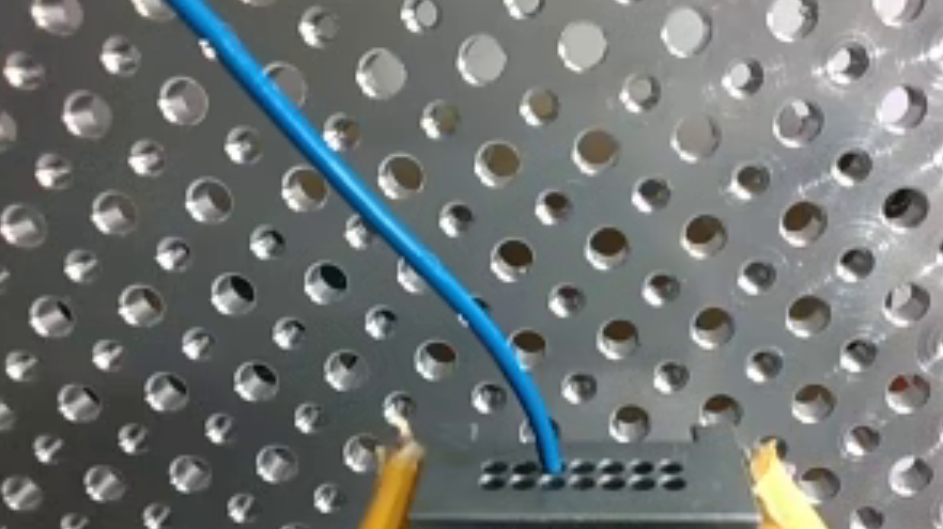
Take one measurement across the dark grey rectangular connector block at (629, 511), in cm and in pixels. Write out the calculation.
Real size ≈ 4.1 cm
Edge pixels: (410, 524), (756, 504)
Apparent size = sqrt((756 - 410)^2 + (524 - 504)^2) = 347 px
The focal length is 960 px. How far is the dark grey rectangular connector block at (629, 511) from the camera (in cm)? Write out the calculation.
Distance from the camera = focal length * real size / apparent size = 960 * 4.1 / 347 = 11.3 cm
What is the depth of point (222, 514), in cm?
22.3
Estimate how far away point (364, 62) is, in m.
0.190
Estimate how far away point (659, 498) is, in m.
0.114
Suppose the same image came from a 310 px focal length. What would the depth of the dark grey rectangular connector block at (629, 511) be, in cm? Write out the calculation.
Distance from the camera = focal length * real size / apparent size = 310 * 4.1 / 347 = 3.7 cm
